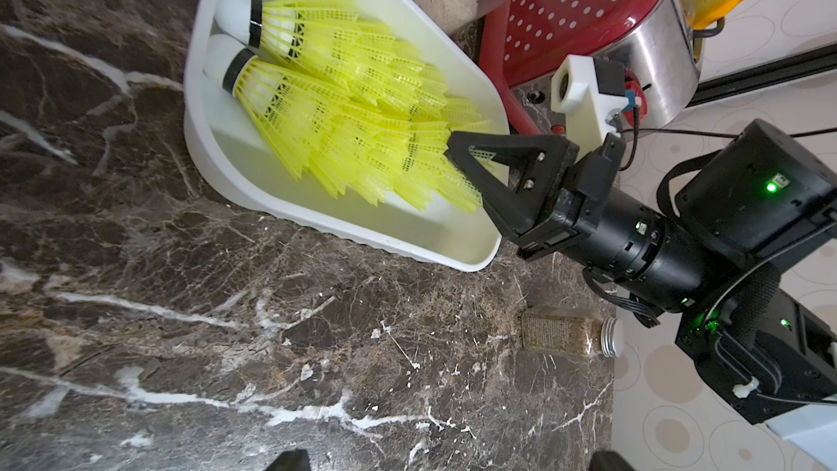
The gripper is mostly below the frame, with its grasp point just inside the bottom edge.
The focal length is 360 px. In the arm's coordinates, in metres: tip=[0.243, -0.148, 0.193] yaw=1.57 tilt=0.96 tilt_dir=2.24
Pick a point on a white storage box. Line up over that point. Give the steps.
White storage box: pixel (451, 238)
Where the gripper would land: (222, 366)
Error right in the picture ~ 0.192 m
Error up in the picture ~ 0.091 m
Picture right, in the arm's axes = (cos(yaw), sin(yaw)) = (cos(1.57), sin(1.57)) = (0.001, 1.000)
Picture up, in the arm's axes = (-sin(yaw), cos(yaw)) = (-1.000, 0.001)
Move = error right * picture right + error up * picture up = 0.192 * (0.001, 1.000) + 0.091 * (-1.000, 0.001) = (-0.091, 0.192) m
New position = tip + move = (0.243, -0.148) + (-0.091, 0.192) = (0.152, 0.044) m
Length of the move = sqrt((-0.091)**2 + 0.192**2) = 0.212 m
Lined up already (within 0.02 m)? 0.212 >= 0.02, so no
